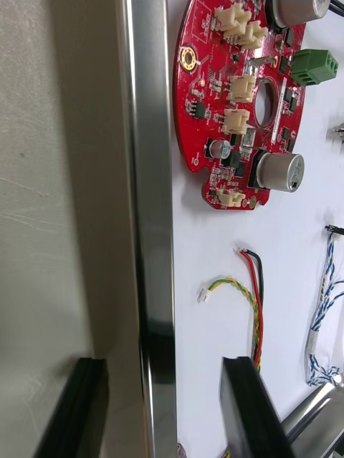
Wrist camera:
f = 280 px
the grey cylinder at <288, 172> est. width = 1.9 centimeters
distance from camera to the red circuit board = 9.1 centimeters
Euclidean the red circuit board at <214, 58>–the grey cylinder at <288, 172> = 5.2 centimeters
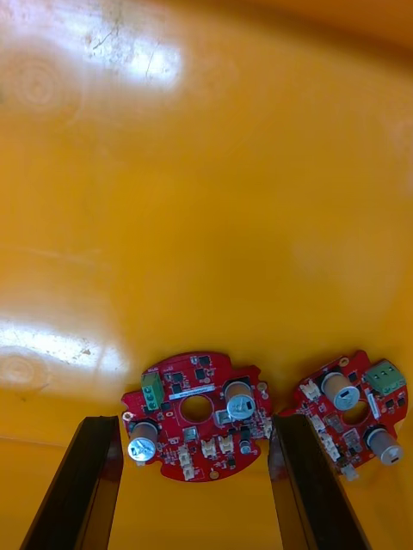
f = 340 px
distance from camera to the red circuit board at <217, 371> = 20.1 centimeters
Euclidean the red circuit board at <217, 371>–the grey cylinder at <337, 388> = 6.8 centimeters
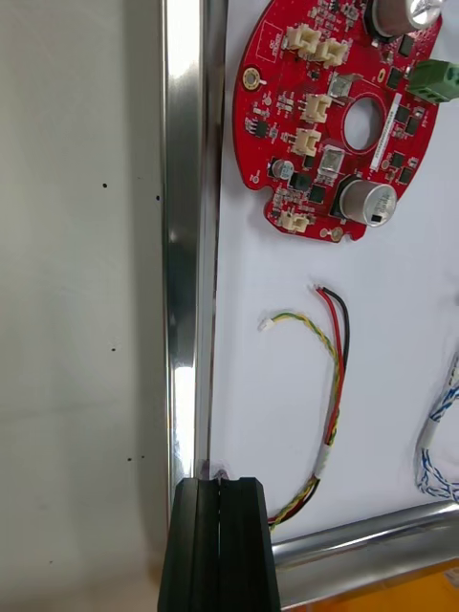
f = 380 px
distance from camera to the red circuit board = 12.5 centimeters
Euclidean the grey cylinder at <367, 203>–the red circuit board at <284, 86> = 5.0 centimeters
